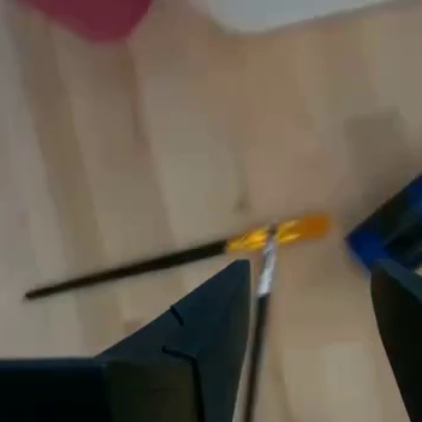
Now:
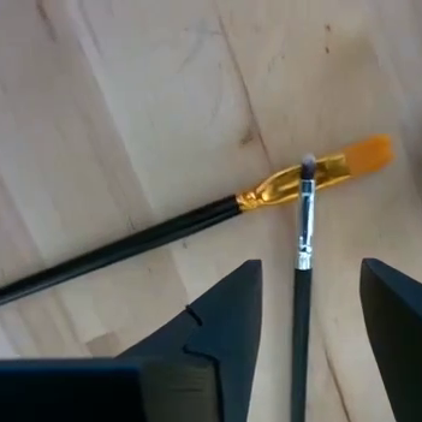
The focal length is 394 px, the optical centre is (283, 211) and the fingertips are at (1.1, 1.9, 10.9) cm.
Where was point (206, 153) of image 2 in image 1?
[215, 212]
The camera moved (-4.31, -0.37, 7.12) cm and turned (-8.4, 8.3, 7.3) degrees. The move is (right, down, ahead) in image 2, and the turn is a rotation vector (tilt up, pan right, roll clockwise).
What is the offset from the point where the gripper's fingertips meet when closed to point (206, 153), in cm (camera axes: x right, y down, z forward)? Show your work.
In image 1: (215, 212)
Lens distortion: small
With the camera's turn undone = (215, 212) rotated by (8.4, -8.3, -7.3) degrees = (150, 166)
Parallax in x = 150 - 206 = -56 px
Pixels from centre = 150 - 283 = -133 px
Depth = (focal length · move right - pixels from centre · move ahead) / parallax = (394 · (-4.31) - (-133) · 7.12) / (-56) = (-1698.14 - (-946.96)) / (-56) = -751.18 / (-56) = 13.4 cm
Right of the camera = (x - centre x) · depth / focal length = (206 - 283) · 13.4 / 394 = -2.6 cm
Down from the camera = (y - centre y) · depth / focal length = (153 - 211) · 13.4 / 394 = -2.0 cm
Offset = (right, down, depth) - fingertips = (-2.6, -2.0, 13.4) - (1.1, 1.9, 10.9) = (-3.7, -3.9, 2.5) cm
Between the fingers? no
